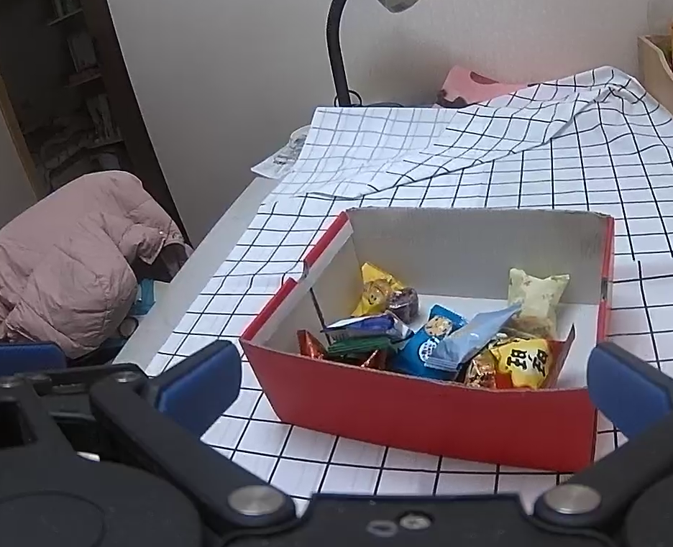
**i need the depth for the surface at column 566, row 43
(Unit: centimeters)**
The depth is 99.8 cm.

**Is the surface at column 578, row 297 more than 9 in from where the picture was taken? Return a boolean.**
true

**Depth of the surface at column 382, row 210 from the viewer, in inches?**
It's 22.0 in away.

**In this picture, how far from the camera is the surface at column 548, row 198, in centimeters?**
Roughly 69.4 cm.

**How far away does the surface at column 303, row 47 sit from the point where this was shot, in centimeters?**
It's about 116.1 cm away.

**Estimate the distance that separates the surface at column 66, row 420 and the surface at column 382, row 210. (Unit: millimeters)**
Looks like 491 mm.

